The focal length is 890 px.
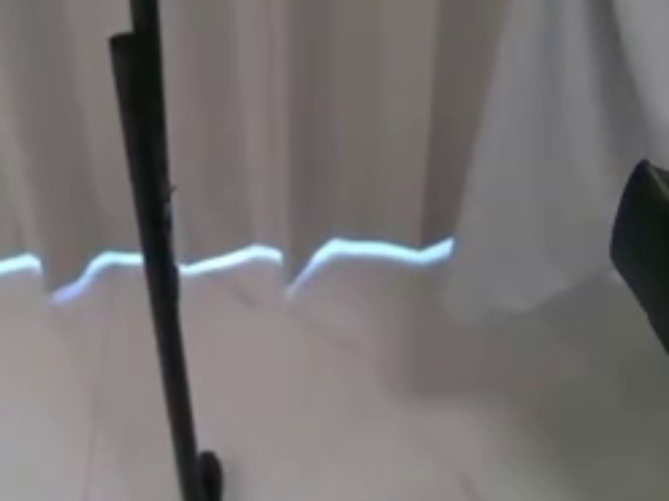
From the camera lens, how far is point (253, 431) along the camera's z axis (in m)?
1.303

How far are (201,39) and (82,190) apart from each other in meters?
0.357

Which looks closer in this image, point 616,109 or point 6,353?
point 616,109

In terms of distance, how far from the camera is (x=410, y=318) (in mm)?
1505

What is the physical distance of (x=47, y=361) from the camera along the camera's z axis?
4.553ft

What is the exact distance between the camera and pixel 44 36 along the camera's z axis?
1302mm

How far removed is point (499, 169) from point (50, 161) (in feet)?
2.681

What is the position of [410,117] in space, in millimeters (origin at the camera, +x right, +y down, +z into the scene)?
(120, -216, 1452)

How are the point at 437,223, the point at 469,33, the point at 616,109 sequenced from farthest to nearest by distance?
the point at 437,223, the point at 469,33, the point at 616,109

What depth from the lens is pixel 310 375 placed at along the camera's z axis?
4.575 feet

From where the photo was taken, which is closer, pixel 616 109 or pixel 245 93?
pixel 616 109

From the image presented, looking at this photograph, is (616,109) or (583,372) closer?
(616,109)

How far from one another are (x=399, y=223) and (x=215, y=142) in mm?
364

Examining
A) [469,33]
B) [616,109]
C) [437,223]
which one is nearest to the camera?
[616,109]

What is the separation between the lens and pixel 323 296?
5.052 feet

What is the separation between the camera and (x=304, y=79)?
1388 mm

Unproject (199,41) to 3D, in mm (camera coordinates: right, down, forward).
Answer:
(-211, -325, 1342)

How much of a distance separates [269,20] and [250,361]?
53.7cm

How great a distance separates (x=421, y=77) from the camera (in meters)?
1.406

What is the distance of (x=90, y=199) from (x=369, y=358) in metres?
0.554

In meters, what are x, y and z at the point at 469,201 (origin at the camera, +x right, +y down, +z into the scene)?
(0.140, -0.052, 0.956)

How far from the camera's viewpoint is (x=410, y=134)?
1.470 meters

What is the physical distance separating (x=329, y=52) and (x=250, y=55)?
0.405ft
